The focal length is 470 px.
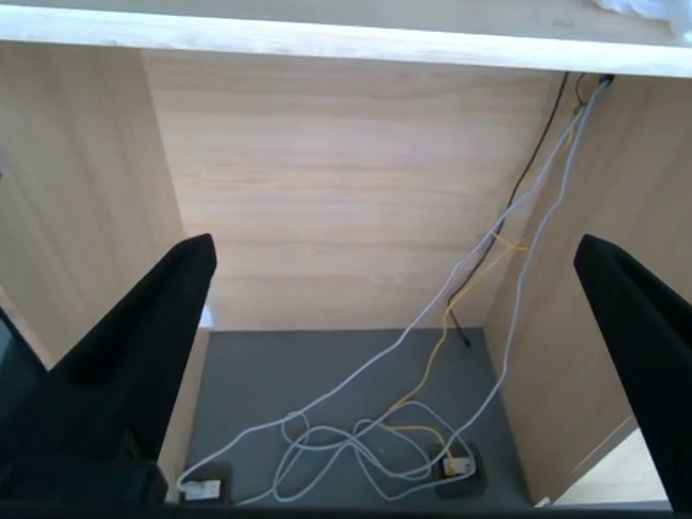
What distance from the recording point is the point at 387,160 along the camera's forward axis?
910 millimetres

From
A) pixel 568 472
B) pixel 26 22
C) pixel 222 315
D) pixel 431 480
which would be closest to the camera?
pixel 26 22

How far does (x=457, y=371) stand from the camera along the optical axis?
1.195 metres

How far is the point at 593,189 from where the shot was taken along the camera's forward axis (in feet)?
2.648

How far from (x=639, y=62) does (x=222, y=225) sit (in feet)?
2.741

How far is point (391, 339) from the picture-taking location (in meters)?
1.244

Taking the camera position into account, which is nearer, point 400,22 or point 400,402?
point 400,22

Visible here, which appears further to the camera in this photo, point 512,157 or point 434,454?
point 434,454

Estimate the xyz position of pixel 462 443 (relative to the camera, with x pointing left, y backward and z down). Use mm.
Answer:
(-265, -1083, 418)

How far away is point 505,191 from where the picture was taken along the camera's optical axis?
967 mm

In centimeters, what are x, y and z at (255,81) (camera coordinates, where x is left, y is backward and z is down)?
(14.2, -79.4, -28.4)

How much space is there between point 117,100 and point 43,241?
26.1 cm

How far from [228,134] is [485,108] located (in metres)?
0.448

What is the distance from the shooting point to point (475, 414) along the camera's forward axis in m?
1.126

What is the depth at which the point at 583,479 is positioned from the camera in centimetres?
84.4

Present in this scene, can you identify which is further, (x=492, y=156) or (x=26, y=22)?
(x=492, y=156)

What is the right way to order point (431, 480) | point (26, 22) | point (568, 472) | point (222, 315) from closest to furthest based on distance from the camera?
1. point (26, 22)
2. point (568, 472)
3. point (431, 480)
4. point (222, 315)

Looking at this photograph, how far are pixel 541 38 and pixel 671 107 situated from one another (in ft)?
1.655

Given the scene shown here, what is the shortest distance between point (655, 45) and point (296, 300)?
973 millimetres

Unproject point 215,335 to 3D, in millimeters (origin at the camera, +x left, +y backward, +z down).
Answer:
(325, -1238, 193)

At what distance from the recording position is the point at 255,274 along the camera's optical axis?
110.7cm

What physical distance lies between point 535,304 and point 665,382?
967 millimetres

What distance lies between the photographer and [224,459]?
1.047 metres
